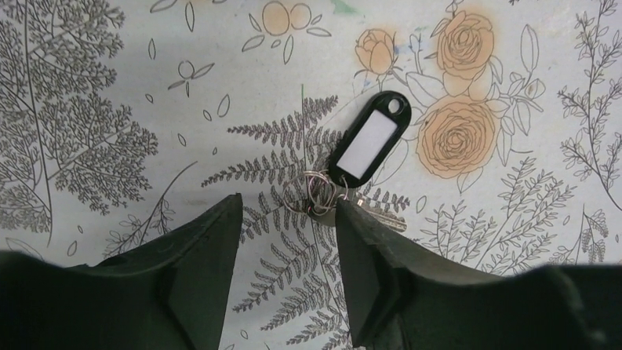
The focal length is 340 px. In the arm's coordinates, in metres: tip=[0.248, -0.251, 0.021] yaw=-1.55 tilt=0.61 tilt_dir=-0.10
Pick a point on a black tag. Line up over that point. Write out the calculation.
Black tag: at (369, 140)
Spot straight below the gripper: (284, 199)
Gap right in the image ≈ 0.039 m
Gap up in the image ≈ 0.028 m
Image right, in the arm's axes = (cos(yaw), sin(yaw)) = (cos(-1.55), sin(-1.55)) = (0.021, -1.000)
Image up, in the arm's axes = (-sin(yaw), cos(yaw)) = (1.000, 0.021)
Move = gap right × image right + gap up × image up = 0.039 × (0.021, -1.000) + 0.028 × (1.000, 0.021) = (0.029, -0.038) m
Goal = tip + move = (0.248, -0.251) + (0.029, -0.038) = (0.277, -0.289) m
Distance to move = √(0.029² + (-0.038)²) = 0.048 m
Lined up to begin with (within 0.02 m)? 0.048 ≥ 0.02, so no
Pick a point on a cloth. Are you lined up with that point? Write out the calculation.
Cloth: at (74, 67)
Spot straight below the gripper: (284, 199)
Gap right in the image ≈ -0.084 m
Gap up in the image ≈ 0.059 m
Image right, in the arm's axes = (cos(yaw), sin(yaw)) = (cos(-1.55), sin(-1.55)) = (0.021, -1.000)
Image up, in the arm's axes = (-sin(yaw), cos(yaw)) = (1.000, 0.021)
Move = gap right × image right + gap up × image up = -0.084 × (0.021, -1.000) + 0.059 × (1.000, 0.021) = (0.057, 0.085) m
Goal = tip + move = (0.248, -0.251) + (0.057, 0.085) = (0.305, -0.166) m
Distance to move = √(0.057² + 0.085²) = 0.102 m
Lined up (within 0.02 m)? 0.102 ≥ 0.02, so no
